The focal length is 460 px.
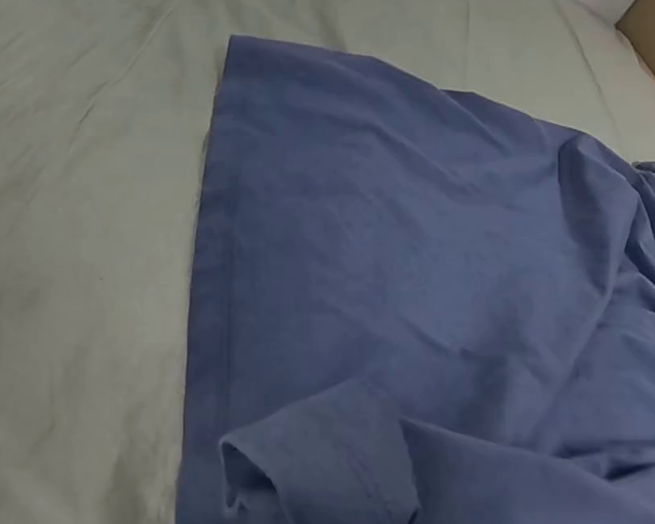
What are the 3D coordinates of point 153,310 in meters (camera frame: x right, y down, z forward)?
(-0.081, 0.020, 0.204)

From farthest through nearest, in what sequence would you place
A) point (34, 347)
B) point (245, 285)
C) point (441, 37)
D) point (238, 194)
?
point (441, 37) → point (238, 194) → point (245, 285) → point (34, 347)

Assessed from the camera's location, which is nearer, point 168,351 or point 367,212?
point 168,351

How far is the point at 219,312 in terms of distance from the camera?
0.213m

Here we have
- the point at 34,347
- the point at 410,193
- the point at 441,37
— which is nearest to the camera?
the point at 34,347

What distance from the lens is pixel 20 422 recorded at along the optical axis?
159mm

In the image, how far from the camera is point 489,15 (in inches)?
22.11

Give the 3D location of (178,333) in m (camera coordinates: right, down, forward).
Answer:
(-0.068, 0.031, 0.201)

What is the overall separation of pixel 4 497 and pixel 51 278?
0.333 ft

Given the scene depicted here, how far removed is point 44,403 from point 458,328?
210mm

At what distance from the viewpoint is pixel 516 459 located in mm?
193

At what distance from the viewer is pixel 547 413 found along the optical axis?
226 mm

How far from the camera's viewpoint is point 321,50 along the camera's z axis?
0.344m

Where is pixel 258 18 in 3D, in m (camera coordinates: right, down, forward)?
(-0.062, -0.213, 0.367)

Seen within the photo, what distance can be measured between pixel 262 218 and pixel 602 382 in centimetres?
23.1

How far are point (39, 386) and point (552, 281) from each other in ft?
0.980

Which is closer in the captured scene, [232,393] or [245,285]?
[232,393]

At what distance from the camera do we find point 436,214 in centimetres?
28.4

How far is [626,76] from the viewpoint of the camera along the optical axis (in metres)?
0.684

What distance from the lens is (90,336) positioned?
188mm

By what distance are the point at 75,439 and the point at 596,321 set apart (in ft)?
1.023

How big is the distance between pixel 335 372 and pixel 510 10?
66.7 cm

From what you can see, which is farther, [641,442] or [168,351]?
[641,442]
